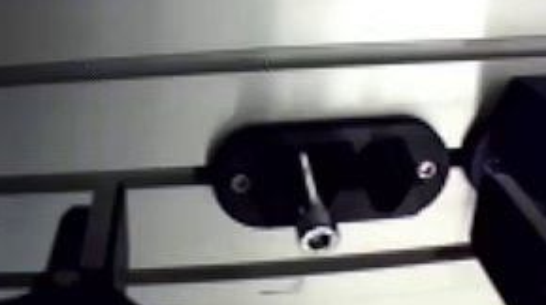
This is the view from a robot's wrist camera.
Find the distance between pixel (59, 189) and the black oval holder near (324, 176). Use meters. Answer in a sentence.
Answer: From pixel (59, 189) to the black oval holder near (324, 176) it is 0.116 m.
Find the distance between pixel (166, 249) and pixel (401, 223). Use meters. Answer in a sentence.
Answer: From pixel (166, 249) to pixel (401, 223) it is 0.109 m.
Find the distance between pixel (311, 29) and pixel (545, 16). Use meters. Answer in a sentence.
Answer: From pixel (311, 29) to pixel (545, 16) it is 0.108 m.
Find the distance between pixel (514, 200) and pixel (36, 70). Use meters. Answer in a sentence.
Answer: From pixel (514, 200) to pixel (36, 70) it is 0.209 m.
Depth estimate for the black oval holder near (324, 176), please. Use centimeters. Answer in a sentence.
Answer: The estimated depth of the black oval holder near (324, 176) from the camera is 30.0 cm.
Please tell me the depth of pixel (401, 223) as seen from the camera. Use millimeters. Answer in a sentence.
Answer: The distance between the lens and pixel (401, 223) is 333 mm.
